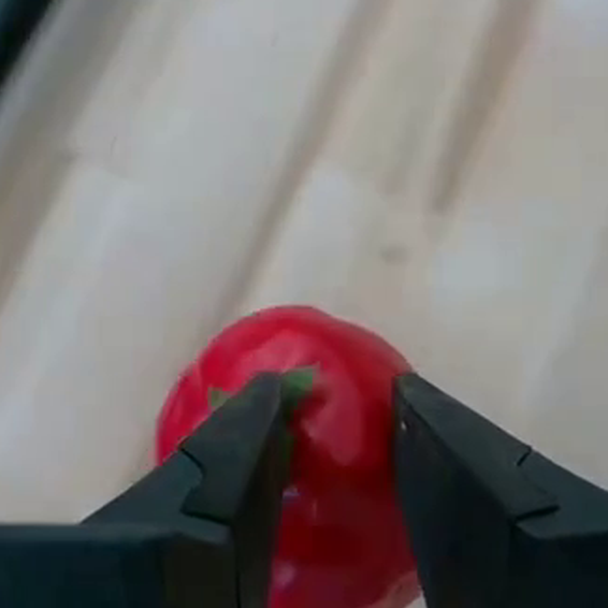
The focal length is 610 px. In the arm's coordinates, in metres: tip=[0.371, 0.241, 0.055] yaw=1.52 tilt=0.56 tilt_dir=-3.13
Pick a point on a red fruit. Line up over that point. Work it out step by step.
Red fruit: pixel (343, 580)
Where the gripper would land: (342, 404)
Gap right in the picture ≈ -0.002 m
Gap up in the picture ≈ -0.028 m
Picture right, in the arm's axes = (cos(yaw), sin(yaw)) = (cos(1.52), sin(1.52)) = (0.051, 0.999)
Picture up, in the arm's axes = (-sin(yaw), cos(yaw)) = (-0.999, 0.051)
Move = gap right × picture right + gap up × picture up = -0.002 × (0.051, 0.999) + (-0.028) × (-0.999, 0.051) = (0.028, -0.003) m
Goal = tip + move = (0.371, 0.241) + (0.028, -0.003) = (0.399, 0.238) m
Distance to move = √(0.028² + (-0.003)²) = 0.028 m
Lined up before moving (within 0.02 m)? 0.028 ≥ 0.02, so no
